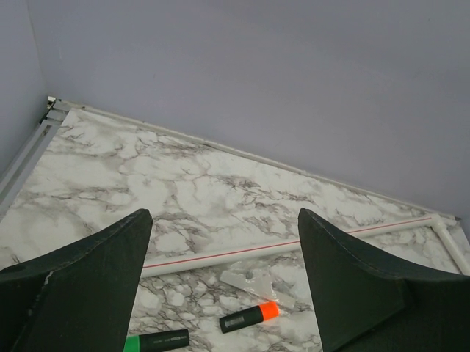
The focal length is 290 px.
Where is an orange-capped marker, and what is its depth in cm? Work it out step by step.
Location: (250, 317)
Endpoints: (220, 326), (278, 307)
Apparent size = sqrt((278 - 220)**2 + (326 - 307)**2) = 61 px
Real size ~ 10.8 cm
Distance from the camera = focal length * real size / apparent size = 290 * 10.8 / 61 = 51.3 cm
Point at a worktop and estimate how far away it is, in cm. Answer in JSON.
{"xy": [147, 169], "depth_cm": 58.3}
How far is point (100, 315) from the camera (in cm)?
9.5
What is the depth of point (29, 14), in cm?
47.6
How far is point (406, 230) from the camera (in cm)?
76.1
